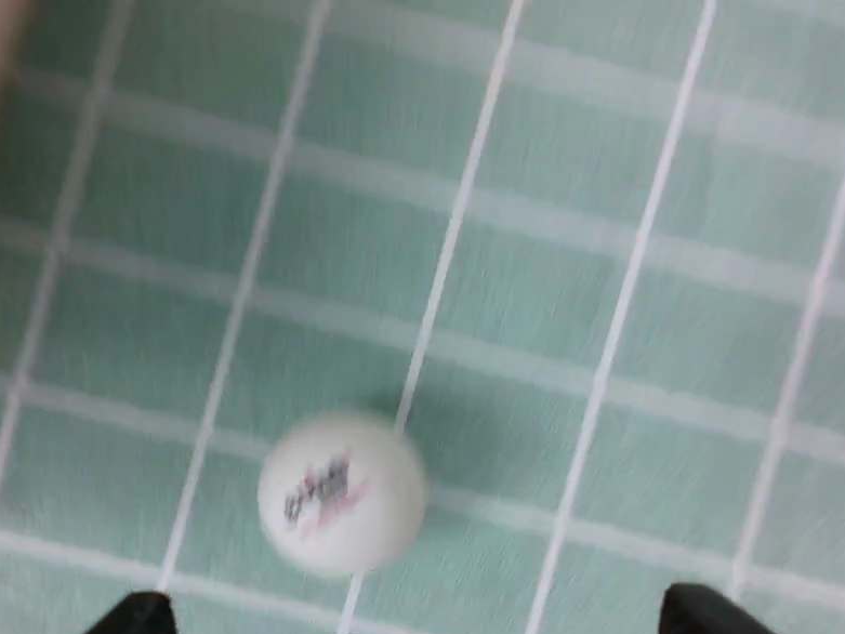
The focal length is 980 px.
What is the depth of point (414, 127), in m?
0.259
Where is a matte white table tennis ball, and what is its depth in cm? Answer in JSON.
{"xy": [342, 483], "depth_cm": 22.2}
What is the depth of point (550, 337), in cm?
26.0
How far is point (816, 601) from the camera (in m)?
0.263
